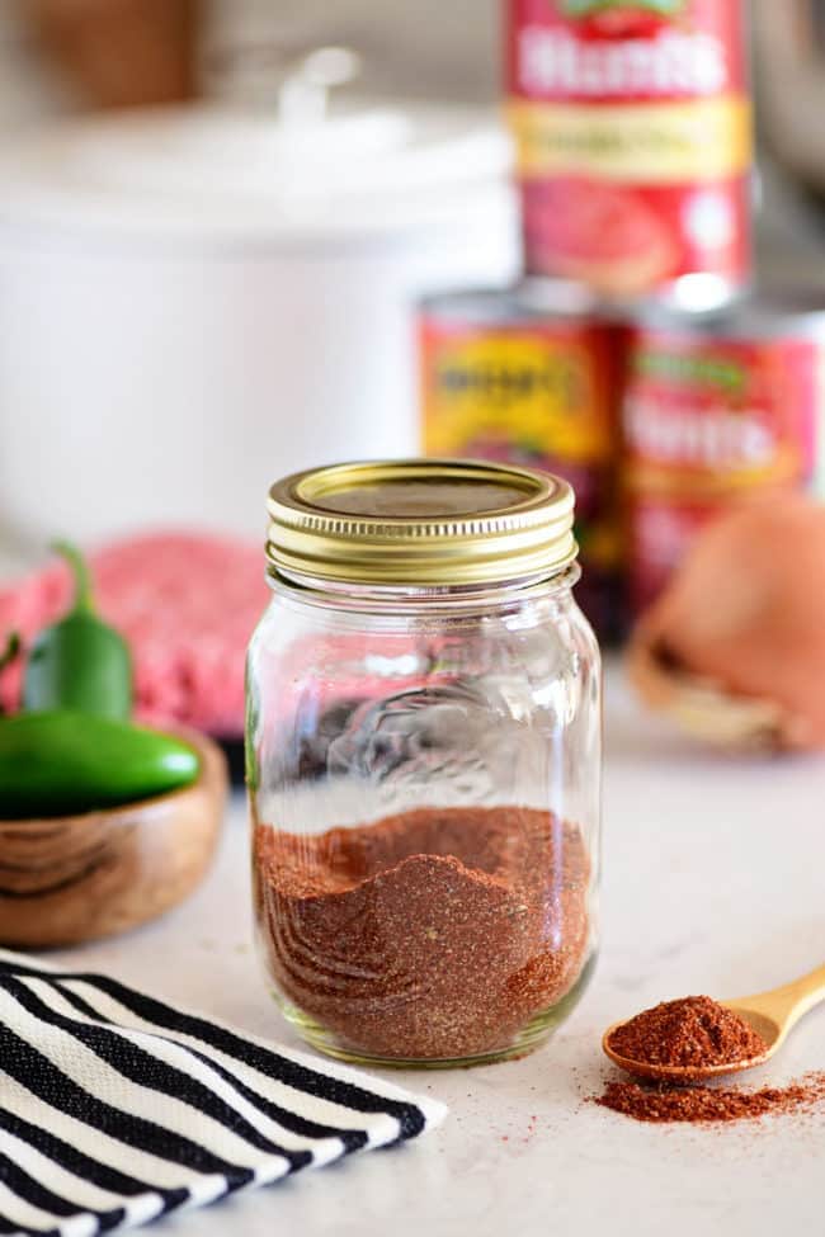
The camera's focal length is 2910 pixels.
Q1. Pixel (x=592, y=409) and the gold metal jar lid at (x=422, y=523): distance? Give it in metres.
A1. The real-world distance between pixel (x=592, y=409) and the gold metal jar lid at (x=422, y=523) is approximately 0.323 m.

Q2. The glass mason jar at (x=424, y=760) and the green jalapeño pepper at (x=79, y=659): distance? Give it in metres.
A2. The real-world distance between the glass mason jar at (x=424, y=760) and the green jalapeño pepper at (x=79, y=659) is approximately 0.116 m.

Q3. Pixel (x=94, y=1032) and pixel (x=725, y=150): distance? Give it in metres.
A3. The real-world distance between pixel (x=94, y=1032) and pixel (x=725, y=150) is approximately 0.414 m.

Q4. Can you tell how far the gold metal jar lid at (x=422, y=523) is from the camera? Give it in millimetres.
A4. From the viewpoint of this photo, the gold metal jar lid at (x=422, y=523) is 644 mm away.

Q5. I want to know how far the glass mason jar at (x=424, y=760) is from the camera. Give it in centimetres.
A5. The camera is separated from the glass mason jar at (x=424, y=760) by 72.5 cm.

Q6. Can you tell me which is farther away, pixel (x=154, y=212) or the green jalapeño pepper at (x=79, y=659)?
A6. Comparing how far pixel (x=154, y=212) and the green jalapeño pepper at (x=79, y=659) are from the camera, the farther is pixel (x=154, y=212).

